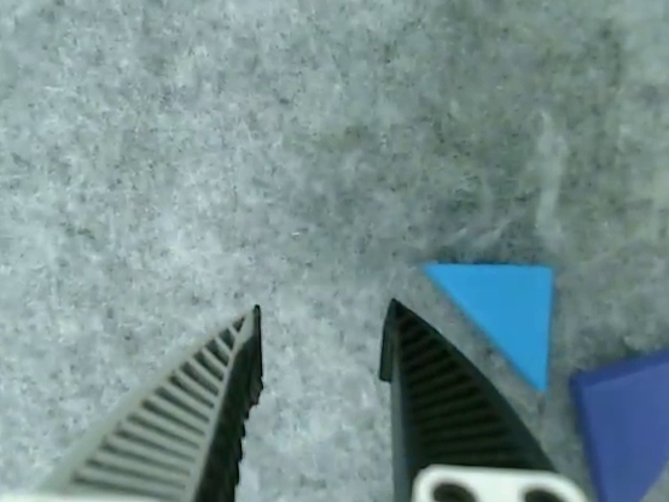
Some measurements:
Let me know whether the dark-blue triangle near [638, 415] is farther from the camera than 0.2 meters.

nope

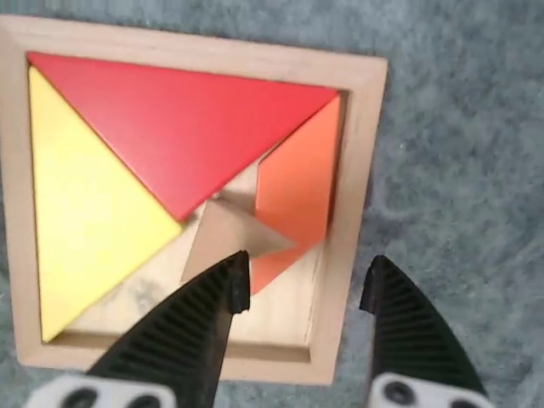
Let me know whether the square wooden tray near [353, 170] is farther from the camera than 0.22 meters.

nope

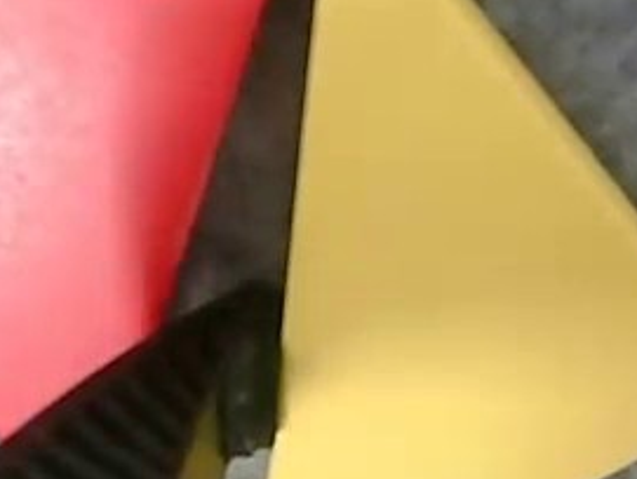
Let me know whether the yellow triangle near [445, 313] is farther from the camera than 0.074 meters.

yep

